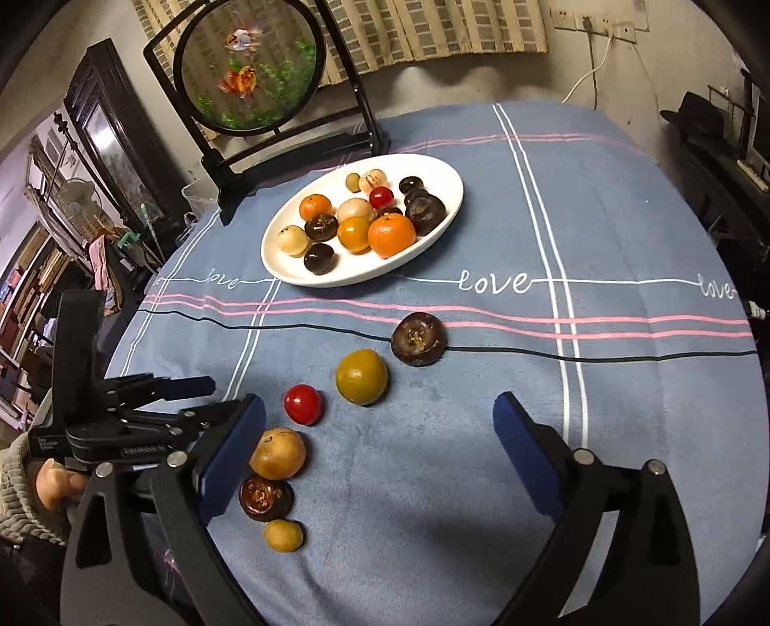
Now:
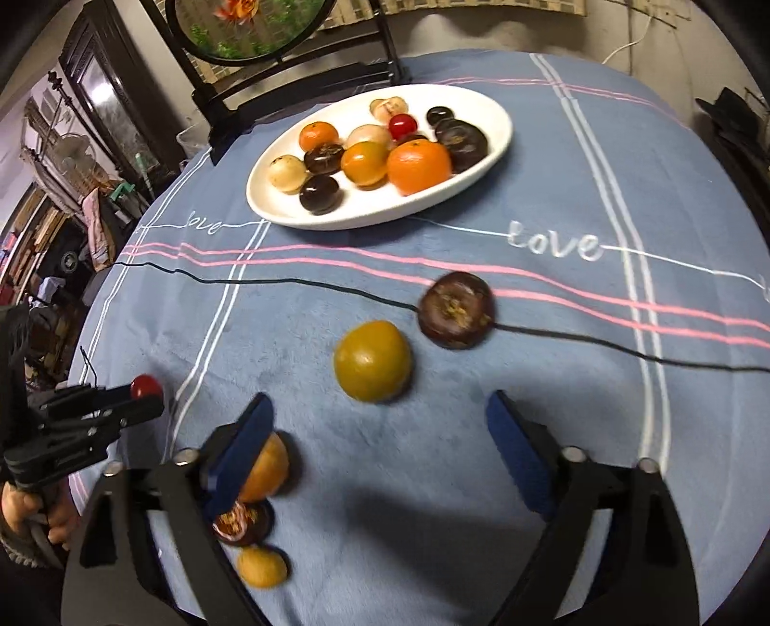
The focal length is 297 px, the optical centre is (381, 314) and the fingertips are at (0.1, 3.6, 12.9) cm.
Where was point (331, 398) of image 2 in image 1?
[335, 406]
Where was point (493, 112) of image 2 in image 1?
[451, 178]
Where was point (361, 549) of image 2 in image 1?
[359, 512]
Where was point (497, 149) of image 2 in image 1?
[452, 212]
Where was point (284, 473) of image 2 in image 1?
[302, 459]
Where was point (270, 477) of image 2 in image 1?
[292, 462]
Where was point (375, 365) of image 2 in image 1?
[362, 378]
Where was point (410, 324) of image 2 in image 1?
[387, 351]
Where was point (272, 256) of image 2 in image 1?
[285, 307]
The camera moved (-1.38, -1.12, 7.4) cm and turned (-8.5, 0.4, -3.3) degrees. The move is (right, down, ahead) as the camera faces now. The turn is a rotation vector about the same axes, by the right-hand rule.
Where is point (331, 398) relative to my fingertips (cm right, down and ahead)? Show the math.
In image 1: (335, 406)
Lens distortion: small
With the camera's turn undone = (335, 406) rotated by (8.5, -0.4, 3.3) degrees = (331, 357)
Disparity in y = 357 − 398 = -41 px
Pixels from centre = 357 − 314 = 43 px
Depth = (focal length × move down − pixels from centre × move ahead) / disparity = (297 × (-1.12) − 43 × 7.4) / (-41) = (-332.64 − 318.2) / (-41) = -650.84 / (-41) = 15.9 cm
Right of the camera ≈ -2.8 cm
Down from the camera ≈ 4.7 cm
From the fingertips = (right, down, depth) − fingertips = (-2.8, 4.7, 15.9) − (0.1, 3.6, 12.9) = (-2.9, 1.1, 3.0) cm
If I closed now, would that point be between the fingertips? no
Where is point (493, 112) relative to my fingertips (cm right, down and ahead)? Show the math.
In image 1: (451, 178)
Lens distortion: too large to triangulate
Depth ≈ 21.4 cm
Right of the camera ≈ 10.4 cm
Down from the camera ≈ -18.8 cm
From the fingertips = (right, down, depth) − fingertips = (10.4, -18.8, 21.4) − (0.1, 3.6, 12.9) = (10.3, -22.4, 8.5) cm
If I closed now, would that point be between the fingertips? no
